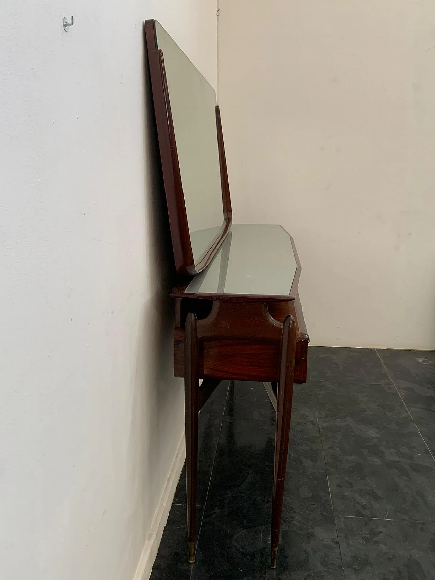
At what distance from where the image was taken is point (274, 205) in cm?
278

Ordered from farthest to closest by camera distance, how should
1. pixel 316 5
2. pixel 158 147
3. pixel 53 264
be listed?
pixel 316 5 → pixel 158 147 → pixel 53 264

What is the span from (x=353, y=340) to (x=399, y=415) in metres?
0.81

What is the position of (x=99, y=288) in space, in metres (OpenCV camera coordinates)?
(-0.22, 0.00, 0.89)

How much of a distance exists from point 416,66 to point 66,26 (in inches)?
93.8

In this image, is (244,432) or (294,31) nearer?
(244,432)

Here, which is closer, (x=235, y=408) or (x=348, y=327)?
(x=235, y=408)

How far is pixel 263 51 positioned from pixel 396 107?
77 cm

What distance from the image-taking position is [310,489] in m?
1.67

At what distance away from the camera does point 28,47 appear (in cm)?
59

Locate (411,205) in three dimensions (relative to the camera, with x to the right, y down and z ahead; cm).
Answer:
(108, -47, 272)

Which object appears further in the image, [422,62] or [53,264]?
[422,62]

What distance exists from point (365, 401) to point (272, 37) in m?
1.94

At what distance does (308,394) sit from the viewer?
2346 mm

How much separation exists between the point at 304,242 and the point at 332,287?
317mm

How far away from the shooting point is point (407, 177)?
269 centimetres

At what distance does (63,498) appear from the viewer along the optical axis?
75 centimetres

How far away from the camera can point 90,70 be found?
81cm

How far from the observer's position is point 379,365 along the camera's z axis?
2.68 m

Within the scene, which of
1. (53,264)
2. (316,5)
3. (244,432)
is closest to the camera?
(53,264)

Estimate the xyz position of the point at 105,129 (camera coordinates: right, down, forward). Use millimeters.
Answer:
(-205, -295, 896)

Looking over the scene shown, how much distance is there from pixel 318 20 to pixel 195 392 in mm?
2191

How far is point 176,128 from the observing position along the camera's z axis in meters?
1.29
